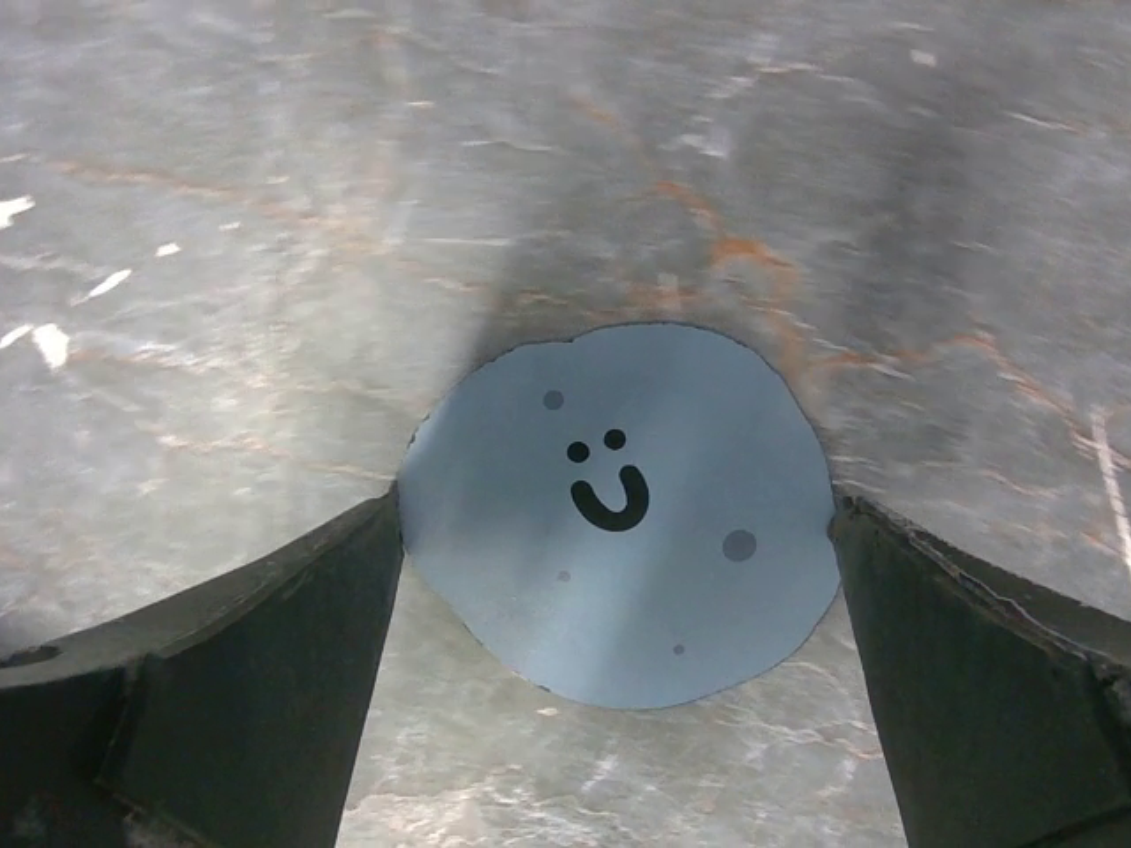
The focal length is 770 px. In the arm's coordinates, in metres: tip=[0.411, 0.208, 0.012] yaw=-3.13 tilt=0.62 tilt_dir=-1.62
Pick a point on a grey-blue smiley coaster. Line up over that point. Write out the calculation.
Grey-blue smiley coaster: pixel (660, 603)
Going straight down, the gripper lands at: (616, 508)
Gap right in the picture: about 0.009 m
Gap up in the picture: about -0.021 m
Picture right, in the arm's axes = (cos(yaw), sin(yaw)) = (cos(-3.13), sin(-3.13)) = (-1.000, -0.012)
Picture up, in the arm's axes = (-sin(yaw), cos(yaw)) = (0.012, -1.000)
Move = gap right * picture right + gap up * picture up = 0.009 * (-1.000, -0.012) + (-0.021) * (0.012, -1.000) = (-0.009, 0.021) m
New position = tip + move = (0.411, 0.208) + (-0.009, 0.021) = (0.402, 0.229) m
Distance to move = sqrt((-0.009)^2 + 0.021^2) = 0.023 m
Lined up before the move (within 0.02 m)? 0.023 >= 0.02, so no
